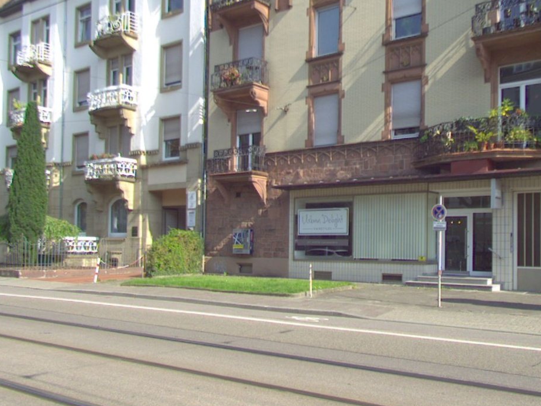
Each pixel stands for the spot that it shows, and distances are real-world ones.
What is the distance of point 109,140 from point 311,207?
476 inches

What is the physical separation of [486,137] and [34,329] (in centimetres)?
1407

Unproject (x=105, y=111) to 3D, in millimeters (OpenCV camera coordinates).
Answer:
(-8083, -4350, 29831)

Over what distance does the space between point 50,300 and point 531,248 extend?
14.2m

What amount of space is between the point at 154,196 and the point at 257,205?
22.8 ft

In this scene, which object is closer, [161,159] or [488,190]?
[488,190]

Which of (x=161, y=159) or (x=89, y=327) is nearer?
(x=89, y=327)

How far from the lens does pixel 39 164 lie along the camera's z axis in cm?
2661

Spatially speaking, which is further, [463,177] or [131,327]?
[463,177]

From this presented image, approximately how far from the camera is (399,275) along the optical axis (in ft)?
66.6

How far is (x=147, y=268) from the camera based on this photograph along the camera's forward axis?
28831 mm

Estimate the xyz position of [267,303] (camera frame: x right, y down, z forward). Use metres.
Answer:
(-0.07, 2.66, 15.98)

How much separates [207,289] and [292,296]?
3.26 m

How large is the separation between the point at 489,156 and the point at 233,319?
32.4 feet

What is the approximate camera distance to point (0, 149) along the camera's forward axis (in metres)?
39.0

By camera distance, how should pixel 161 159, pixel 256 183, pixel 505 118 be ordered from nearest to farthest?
pixel 505 118 < pixel 256 183 < pixel 161 159

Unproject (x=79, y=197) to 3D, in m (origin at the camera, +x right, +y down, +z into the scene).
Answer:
(-10.43, -0.28, 33.12)

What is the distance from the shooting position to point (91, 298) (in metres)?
17.3

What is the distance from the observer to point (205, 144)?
27.1 meters

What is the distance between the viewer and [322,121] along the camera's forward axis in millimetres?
23145

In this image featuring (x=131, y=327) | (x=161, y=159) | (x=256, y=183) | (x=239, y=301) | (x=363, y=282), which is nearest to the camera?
(x=131, y=327)

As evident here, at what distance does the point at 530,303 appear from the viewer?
1501 cm

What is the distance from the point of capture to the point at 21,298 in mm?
17236
